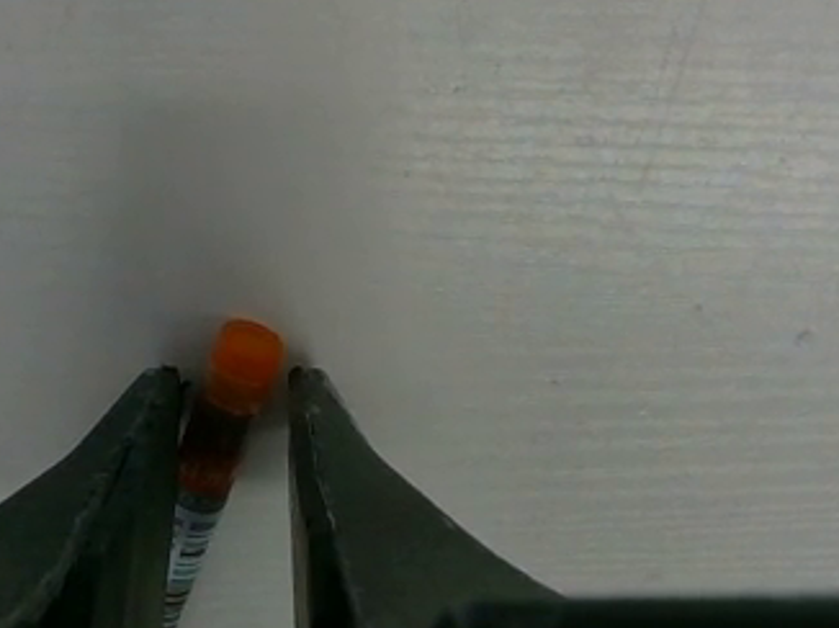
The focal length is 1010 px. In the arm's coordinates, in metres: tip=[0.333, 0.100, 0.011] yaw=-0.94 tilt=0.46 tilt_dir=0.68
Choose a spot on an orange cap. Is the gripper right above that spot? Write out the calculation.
Orange cap: at (245, 361)
Spot straight below the gripper: (249, 382)
Error right in the picture: about 0.000 m
Error up in the picture: about 0.005 m
Picture right, in the arm's axes = (cos(yaw), sin(yaw)) = (cos(-0.94), sin(-0.94)) = (0.590, -0.808)
Picture up, in the arm's axes = (-sin(yaw), cos(yaw)) = (0.808, 0.590)
Move = error right * picture right + error up * picture up = 0.000 * (0.590, -0.808) + 0.005 * (0.808, 0.590) = (0.004, 0.003) m
Target = tip + move = (0.333, 0.100) + (0.004, 0.003) = (0.337, 0.103) m
Length of the move = sqrt(0.004^2 + 0.003^2) = 0.005 m
Lined up (within 0.02 m)? 0.005 < 0.02, so yes
